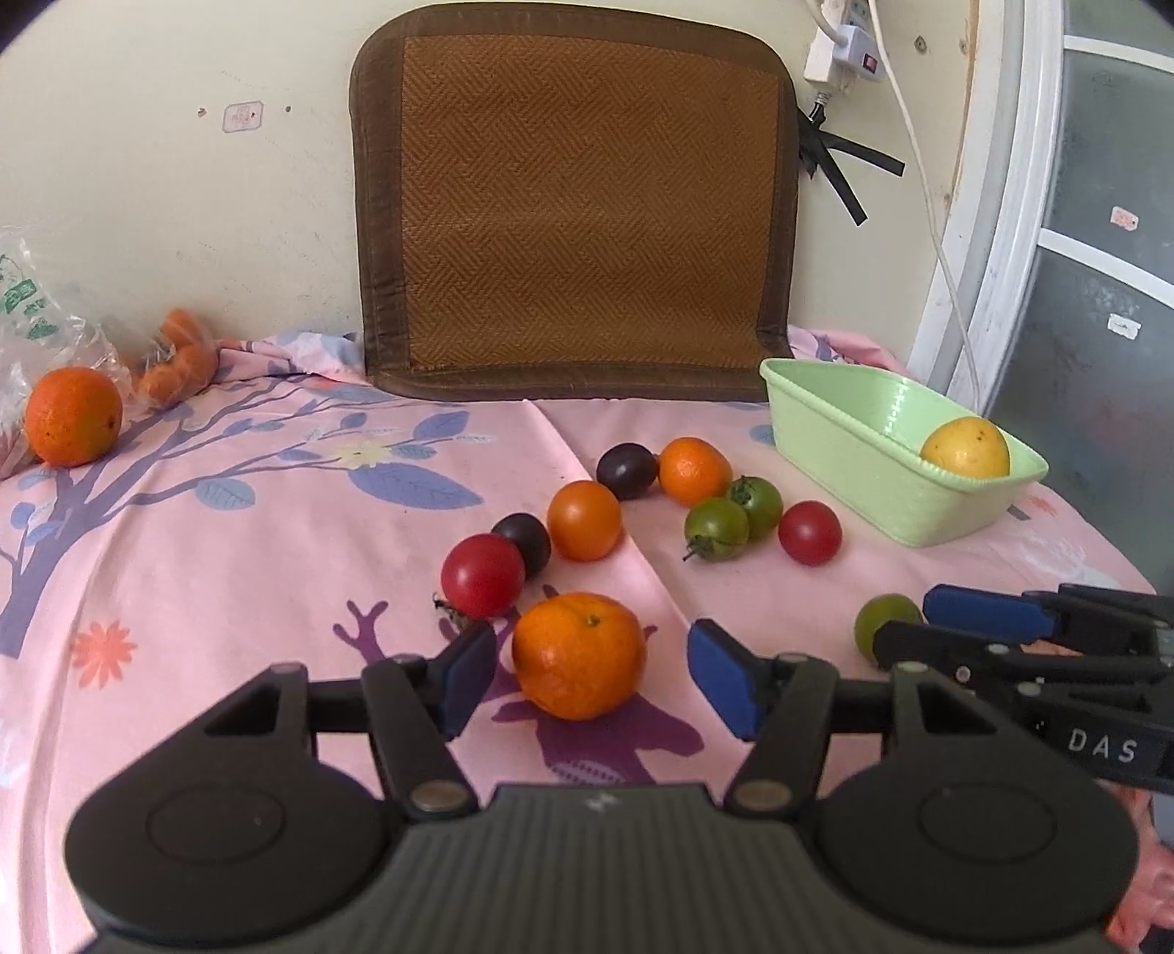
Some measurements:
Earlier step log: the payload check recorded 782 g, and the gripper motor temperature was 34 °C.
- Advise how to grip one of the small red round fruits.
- Gently, with light pressure, to avoid bruising
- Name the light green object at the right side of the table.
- A plastic basket
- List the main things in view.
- Small round fruits, oranges, basket, woven mat, patterned cloth, plastic bag, power strip, grippers
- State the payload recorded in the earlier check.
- The payload check recorded 782 g.
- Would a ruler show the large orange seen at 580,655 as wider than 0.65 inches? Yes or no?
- Yes
